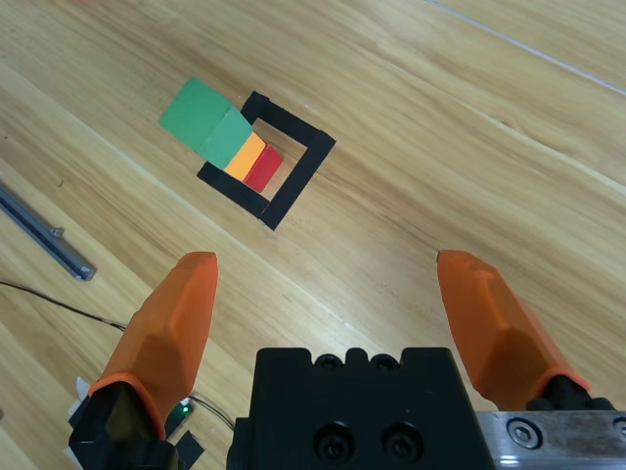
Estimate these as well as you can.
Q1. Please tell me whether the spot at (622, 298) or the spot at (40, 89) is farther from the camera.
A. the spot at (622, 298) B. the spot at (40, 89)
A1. B.

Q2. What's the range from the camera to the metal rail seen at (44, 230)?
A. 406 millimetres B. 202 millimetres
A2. A.

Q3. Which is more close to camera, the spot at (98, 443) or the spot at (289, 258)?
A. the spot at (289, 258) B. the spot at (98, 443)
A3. B.

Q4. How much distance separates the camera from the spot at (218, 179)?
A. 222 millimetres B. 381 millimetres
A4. B.

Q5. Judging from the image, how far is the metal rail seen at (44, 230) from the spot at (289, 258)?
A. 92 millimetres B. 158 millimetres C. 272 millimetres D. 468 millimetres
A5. C.

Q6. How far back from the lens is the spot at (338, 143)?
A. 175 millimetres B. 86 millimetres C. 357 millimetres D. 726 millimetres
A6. C.

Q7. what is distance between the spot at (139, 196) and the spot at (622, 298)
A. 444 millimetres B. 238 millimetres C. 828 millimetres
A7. A.

